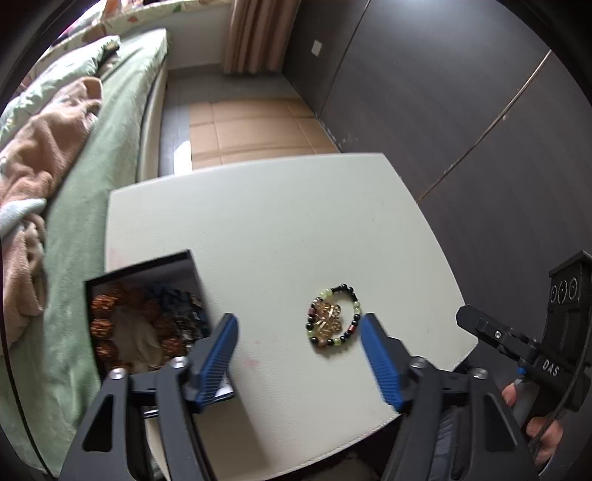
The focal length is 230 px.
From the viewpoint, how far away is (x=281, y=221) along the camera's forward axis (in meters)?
0.255

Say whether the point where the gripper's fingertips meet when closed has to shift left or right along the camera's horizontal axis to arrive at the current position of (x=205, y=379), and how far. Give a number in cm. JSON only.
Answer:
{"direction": "left", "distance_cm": 3.2}

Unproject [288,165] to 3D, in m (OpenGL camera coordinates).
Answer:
(-0.012, 0.125, -0.294)

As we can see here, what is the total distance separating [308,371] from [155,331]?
0.142 metres

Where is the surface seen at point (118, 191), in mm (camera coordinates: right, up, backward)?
(-228, 84, -216)

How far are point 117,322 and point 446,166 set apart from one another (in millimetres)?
784

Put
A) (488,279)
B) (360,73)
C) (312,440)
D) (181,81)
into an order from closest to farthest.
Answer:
(312,440) → (488,279) → (360,73) → (181,81)

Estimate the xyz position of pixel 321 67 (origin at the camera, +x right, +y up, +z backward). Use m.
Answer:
(0.125, 1.007, -0.893)

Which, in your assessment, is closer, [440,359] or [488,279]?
[440,359]

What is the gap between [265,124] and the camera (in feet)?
3.188

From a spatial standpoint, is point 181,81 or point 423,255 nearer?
point 423,255

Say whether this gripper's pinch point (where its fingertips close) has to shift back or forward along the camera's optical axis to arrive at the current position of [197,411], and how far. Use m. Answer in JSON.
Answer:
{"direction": "back", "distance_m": 0.072}

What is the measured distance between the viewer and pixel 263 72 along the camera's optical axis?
119.5 centimetres

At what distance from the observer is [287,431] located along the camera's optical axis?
0.166 m

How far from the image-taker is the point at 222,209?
0.796ft

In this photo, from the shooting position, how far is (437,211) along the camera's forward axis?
0.617 metres

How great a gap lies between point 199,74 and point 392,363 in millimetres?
1779

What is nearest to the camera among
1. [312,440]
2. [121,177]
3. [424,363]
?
[424,363]

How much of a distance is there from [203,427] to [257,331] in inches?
4.33

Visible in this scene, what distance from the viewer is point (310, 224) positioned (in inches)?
10.35

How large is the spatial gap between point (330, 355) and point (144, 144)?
65.6 centimetres

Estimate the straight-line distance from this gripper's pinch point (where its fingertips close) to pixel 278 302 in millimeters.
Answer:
91

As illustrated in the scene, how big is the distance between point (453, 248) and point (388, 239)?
48.0 centimetres

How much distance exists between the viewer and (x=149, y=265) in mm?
149

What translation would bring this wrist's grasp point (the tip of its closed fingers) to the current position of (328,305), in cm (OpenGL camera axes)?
(3.1, -1.3, -9.3)

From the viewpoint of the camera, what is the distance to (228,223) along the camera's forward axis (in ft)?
0.782

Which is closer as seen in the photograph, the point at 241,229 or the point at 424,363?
the point at 424,363
